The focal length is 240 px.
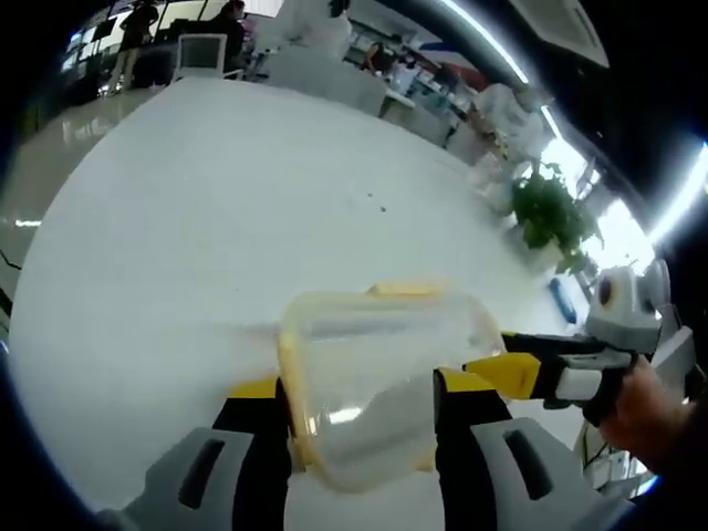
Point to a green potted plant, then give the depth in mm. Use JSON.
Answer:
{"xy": [553, 216], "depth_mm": 474}

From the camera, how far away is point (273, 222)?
0.771ft

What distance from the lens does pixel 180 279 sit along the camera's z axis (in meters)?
0.152

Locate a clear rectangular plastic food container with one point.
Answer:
(382,376)

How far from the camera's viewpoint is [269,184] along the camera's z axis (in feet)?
0.882

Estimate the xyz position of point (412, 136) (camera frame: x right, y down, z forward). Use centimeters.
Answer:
(20.9, -52.6, 83.6)

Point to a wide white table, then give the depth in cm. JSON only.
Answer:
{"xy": [199, 221], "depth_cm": 19.1}

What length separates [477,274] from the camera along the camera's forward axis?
372 mm

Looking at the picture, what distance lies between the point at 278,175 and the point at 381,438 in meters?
0.318

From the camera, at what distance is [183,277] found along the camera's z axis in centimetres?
15.4

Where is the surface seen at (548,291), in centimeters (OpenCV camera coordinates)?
(60.6, 8.2, 57.6)

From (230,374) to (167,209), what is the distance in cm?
17.9

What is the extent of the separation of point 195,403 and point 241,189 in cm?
22.9

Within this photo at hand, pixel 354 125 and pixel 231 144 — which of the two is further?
pixel 354 125

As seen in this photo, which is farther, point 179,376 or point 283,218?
point 283,218

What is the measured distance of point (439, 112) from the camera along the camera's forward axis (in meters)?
3.370

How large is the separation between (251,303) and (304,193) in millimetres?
171

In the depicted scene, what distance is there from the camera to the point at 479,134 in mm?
1095

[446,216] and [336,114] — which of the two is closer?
[446,216]

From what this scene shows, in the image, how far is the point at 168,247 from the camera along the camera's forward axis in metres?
0.160
